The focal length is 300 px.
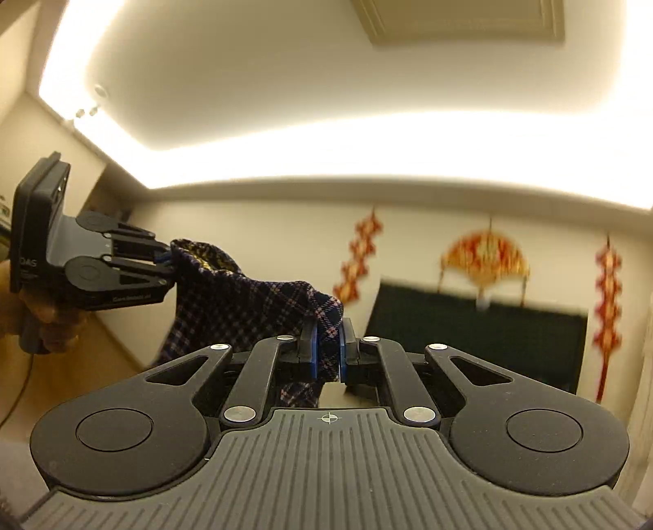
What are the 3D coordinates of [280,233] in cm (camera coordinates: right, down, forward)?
(-46.4, -29.9, 272.4)

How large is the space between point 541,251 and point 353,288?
144.6 cm

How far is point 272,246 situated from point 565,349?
244.6cm

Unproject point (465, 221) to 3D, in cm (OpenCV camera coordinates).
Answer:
(102.6, -35.2, 217.3)

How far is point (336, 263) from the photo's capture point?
93.61 inches

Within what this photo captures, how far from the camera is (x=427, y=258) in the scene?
2133 mm

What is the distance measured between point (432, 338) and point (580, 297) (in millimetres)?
1134

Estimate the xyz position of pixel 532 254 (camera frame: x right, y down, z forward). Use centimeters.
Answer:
(144.3, -8.8, 185.4)

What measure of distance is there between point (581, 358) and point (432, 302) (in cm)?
110.4

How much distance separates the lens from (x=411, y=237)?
89.12 inches

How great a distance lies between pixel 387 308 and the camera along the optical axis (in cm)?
198.9

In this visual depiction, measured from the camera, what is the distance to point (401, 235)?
2.298 meters

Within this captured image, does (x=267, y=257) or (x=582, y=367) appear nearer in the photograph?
(x=582, y=367)

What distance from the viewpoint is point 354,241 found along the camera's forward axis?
2.414 meters

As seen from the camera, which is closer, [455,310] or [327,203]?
[455,310]

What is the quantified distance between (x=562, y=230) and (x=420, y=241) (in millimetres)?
1167

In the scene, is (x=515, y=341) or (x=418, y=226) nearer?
(x=515, y=341)

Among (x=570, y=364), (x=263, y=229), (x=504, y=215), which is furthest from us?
(x=263, y=229)

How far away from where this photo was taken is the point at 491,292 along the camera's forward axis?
6.066 feet

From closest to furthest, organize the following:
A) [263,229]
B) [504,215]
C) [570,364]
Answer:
[570,364] < [504,215] < [263,229]

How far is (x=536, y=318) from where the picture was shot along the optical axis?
1.581 meters

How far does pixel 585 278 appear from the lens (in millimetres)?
1613

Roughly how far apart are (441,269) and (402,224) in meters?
0.506
